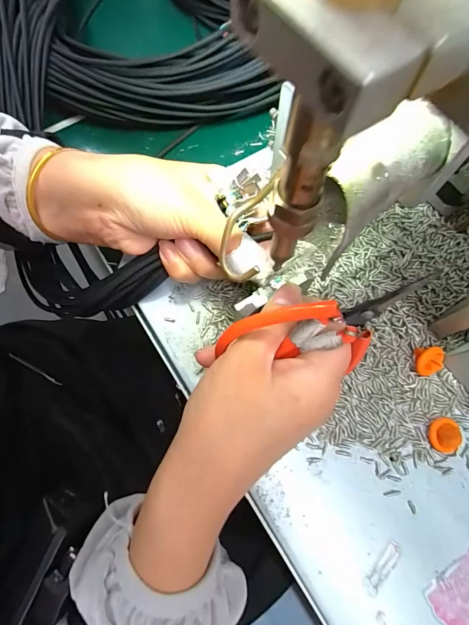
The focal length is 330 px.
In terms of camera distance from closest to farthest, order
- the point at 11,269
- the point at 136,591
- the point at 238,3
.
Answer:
1. the point at 238,3
2. the point at 136,591
3. the point at 11,269

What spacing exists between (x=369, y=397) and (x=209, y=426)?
0.12m

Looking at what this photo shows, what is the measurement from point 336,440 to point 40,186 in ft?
0.76

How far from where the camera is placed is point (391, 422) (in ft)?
0.69

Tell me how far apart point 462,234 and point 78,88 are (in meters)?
0.32

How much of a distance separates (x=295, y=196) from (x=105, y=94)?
0.24 metres

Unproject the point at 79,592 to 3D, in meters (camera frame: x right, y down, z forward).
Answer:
(-0.069, 0.125, 0.149)

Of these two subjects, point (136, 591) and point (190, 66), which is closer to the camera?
point (136, 591)

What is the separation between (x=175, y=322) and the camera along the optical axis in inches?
9.00

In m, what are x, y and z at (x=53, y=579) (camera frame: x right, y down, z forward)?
(-0.090, 0.133, 0.166)

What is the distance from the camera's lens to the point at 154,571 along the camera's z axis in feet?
0.48

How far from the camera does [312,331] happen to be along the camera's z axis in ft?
0.50

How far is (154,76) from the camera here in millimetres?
263

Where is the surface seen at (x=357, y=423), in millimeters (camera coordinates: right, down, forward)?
(77, 69, 209)

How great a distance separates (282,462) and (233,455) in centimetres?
7.4

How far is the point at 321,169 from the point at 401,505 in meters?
0.20

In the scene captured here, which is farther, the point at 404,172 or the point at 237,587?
the point at 237,587

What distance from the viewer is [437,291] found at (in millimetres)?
233

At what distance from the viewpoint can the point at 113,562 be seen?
0.15 metres

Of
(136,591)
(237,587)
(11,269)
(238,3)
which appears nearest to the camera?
(238,3)

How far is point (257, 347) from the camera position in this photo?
157 millimetres

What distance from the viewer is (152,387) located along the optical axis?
1.255 feet

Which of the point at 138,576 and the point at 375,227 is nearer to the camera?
the point at 138,576
